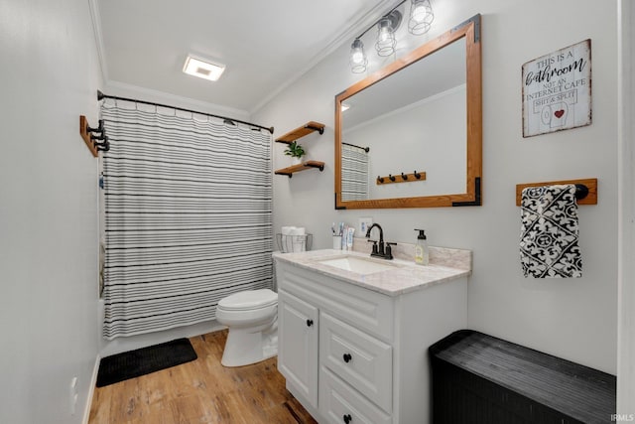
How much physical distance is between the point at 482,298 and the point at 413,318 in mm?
426

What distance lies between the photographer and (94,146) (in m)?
1.62

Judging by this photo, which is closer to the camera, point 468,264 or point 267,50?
point 468,264

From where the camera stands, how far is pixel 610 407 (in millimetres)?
742

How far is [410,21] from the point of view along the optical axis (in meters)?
1.46

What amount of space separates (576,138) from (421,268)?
0.78 m

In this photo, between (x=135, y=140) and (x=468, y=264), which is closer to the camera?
(x=468, y=264)

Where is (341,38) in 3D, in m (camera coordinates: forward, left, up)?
(1.95, -0.18, 1.28)

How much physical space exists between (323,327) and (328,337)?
2.0 inches

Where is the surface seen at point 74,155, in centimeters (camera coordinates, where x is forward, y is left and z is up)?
(116, 106, 25)

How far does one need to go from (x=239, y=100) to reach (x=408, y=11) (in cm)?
212

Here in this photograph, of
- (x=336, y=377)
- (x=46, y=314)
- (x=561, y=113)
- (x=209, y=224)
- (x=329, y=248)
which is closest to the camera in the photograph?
(x=46, y=314)

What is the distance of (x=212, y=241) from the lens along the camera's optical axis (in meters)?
2.51

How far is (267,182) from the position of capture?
2887 mm

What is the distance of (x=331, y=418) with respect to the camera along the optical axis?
1.25 metres

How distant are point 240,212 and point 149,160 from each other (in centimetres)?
89

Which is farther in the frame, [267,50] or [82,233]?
[267,50]

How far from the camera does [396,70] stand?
1.57 metres

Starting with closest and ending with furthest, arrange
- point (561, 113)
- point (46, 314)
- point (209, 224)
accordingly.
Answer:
point (46, 314)
point (561, 113)
point (209, 224)

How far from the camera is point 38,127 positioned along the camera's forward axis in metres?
0.73

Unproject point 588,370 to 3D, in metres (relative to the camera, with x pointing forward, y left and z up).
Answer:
(0.92, -0.94, -0.55)

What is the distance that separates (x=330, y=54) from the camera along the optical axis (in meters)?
2.09

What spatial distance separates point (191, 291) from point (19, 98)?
6.87 feet
